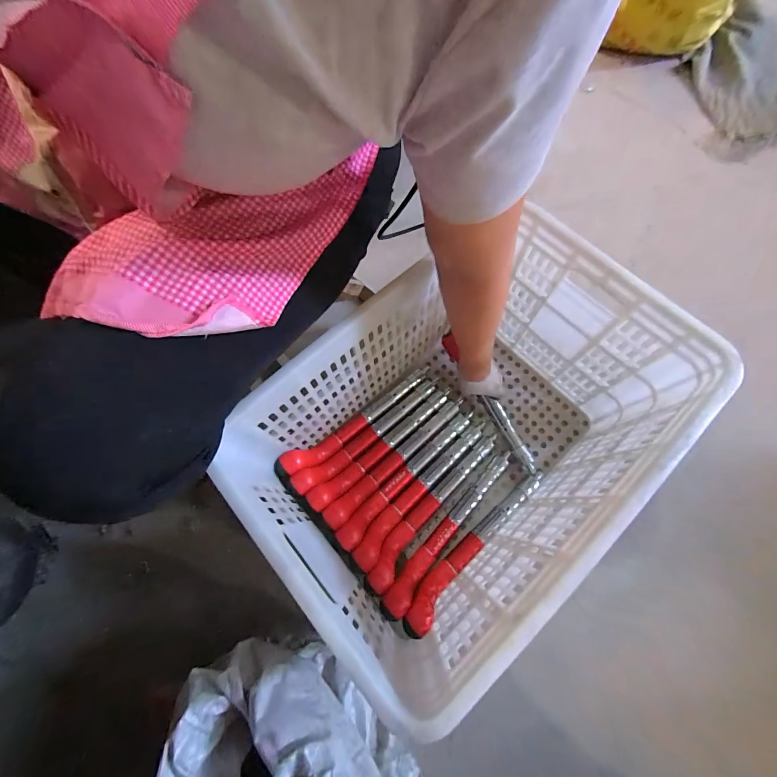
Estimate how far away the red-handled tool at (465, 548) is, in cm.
55.9
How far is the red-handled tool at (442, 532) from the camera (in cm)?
57.7
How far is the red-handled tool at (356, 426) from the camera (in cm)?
62.6
